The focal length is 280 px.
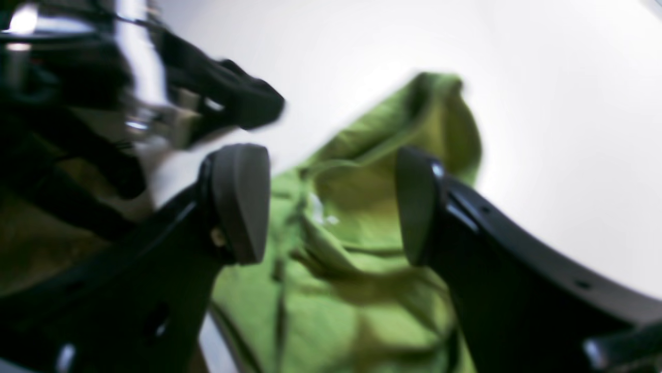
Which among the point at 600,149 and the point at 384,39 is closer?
the point at 600,149

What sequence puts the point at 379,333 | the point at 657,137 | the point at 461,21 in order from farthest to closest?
the point at 461,21 > the point at 657,137 > the point at 379,333

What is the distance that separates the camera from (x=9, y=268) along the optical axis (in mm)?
1084

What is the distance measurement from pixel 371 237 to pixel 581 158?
198 millimetres

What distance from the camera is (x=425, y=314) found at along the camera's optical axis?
192 millimetres

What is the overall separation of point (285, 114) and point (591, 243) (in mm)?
280

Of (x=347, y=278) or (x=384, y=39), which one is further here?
(x=384, y=39)

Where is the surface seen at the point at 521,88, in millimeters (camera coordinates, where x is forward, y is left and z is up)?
(286, -193, 99)

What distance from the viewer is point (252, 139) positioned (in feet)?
0.916

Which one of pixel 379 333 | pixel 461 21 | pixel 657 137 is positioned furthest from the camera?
pixel 461 21

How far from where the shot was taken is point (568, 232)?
21.4cm

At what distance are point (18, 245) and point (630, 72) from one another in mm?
1825

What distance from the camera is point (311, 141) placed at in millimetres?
273

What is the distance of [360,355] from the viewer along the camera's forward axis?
0.182 meters

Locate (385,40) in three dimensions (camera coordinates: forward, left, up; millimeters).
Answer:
(336, -64, 174)

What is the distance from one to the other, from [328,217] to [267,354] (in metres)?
0.103

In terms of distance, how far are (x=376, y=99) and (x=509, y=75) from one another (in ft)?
0.468

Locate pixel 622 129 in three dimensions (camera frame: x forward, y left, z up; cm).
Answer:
(25.5, -26.6, 5.2)

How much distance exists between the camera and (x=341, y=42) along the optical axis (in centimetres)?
34.0

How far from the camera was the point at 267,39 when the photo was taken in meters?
0.353

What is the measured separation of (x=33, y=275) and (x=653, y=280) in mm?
1641

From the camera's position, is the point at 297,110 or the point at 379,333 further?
the point at 297,110

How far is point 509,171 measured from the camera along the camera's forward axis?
0.242m
